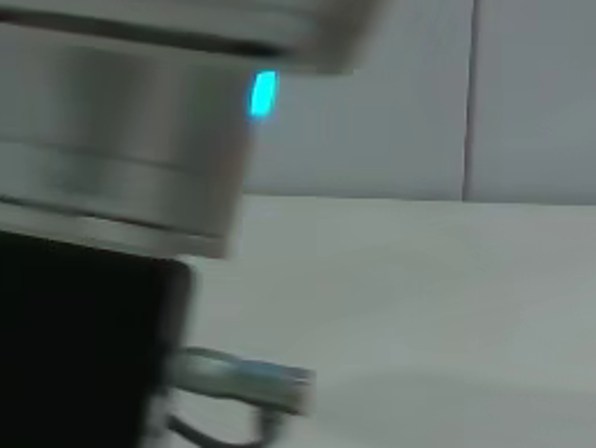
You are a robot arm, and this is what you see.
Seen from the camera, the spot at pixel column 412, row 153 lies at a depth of 90.0 cm.
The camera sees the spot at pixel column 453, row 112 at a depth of 88.8 cm.
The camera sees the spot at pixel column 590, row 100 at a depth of 87.6 cm.
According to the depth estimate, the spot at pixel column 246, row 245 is 81.3 cm from the camera.
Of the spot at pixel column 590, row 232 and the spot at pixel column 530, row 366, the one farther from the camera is the spot at pixel column 590, row 232.
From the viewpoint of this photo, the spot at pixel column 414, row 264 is 78.2 cm away.
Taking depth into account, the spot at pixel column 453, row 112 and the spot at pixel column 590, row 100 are 7.9 cm apart.
